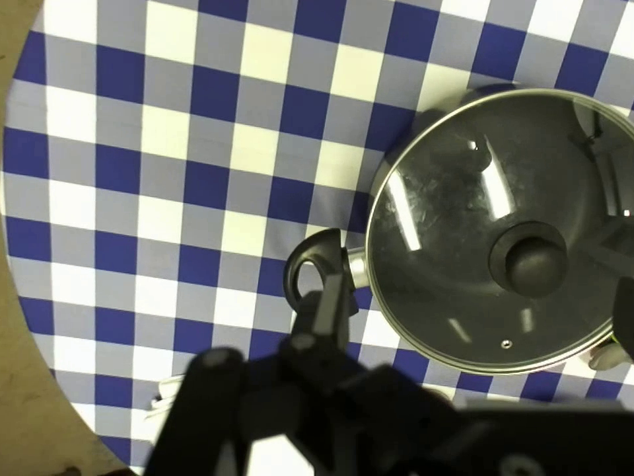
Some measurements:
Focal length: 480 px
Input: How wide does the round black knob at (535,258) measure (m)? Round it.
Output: roughly 0.04 m
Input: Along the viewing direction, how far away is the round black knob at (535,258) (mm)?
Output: Somewhere near 349 mm.
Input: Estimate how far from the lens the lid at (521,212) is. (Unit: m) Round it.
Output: 0.40 m, roughly.
